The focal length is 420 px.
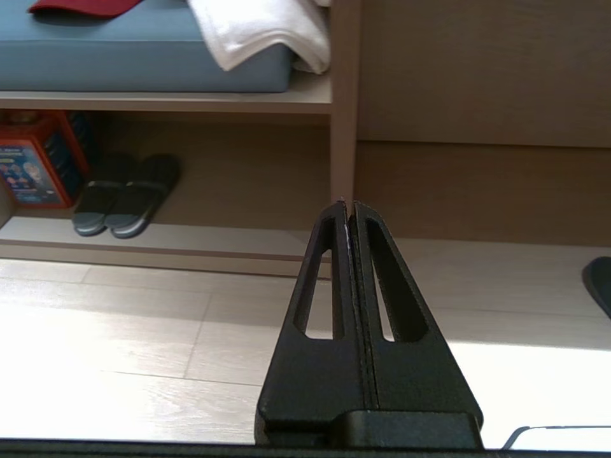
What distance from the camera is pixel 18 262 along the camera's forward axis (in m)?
0.998

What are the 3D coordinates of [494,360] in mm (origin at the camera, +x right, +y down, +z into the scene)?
(355, 247, 767)

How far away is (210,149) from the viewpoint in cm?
114.5

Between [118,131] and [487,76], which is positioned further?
[118,131]

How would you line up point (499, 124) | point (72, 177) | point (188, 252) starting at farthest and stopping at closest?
point (499, 124)
point (72, 177)
point (188, 252)

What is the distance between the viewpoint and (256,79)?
623 mm

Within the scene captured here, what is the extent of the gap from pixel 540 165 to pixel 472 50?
0.371 metres

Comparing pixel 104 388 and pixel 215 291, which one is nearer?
pixel 104 388

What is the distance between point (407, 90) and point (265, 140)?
41.5cm

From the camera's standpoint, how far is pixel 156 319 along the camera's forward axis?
2.852ft

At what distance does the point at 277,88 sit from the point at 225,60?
8.6 centimetres

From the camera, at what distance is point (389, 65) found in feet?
3.573

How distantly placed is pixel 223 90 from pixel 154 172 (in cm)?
46.9

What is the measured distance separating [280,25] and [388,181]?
0.626 meters

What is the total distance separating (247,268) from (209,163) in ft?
1.134

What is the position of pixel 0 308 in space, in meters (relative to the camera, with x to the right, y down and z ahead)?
(-0.668, 0.174, 0.907)

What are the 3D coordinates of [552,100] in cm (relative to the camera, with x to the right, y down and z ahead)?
(66.0, -34.3, 109.2)

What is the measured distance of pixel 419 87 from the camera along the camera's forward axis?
1121 mm

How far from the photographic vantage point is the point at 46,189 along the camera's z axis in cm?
96.8

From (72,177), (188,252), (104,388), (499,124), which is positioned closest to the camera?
(104,388)

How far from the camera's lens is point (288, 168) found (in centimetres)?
107.0

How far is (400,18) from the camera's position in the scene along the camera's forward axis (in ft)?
3.303

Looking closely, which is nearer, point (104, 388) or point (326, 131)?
point (104, 388)
